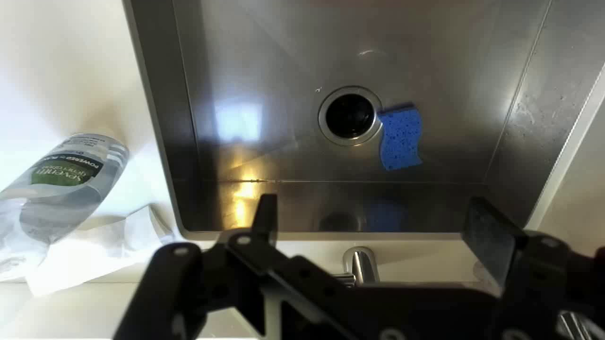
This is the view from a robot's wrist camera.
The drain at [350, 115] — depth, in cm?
61.0 cm

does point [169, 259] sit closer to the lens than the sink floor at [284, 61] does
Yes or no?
yes

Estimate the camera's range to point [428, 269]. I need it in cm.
58.9 cm

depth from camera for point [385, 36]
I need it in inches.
21.1 in

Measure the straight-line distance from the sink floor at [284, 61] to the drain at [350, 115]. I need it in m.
0.149 m

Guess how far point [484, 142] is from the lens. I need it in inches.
25.4 in

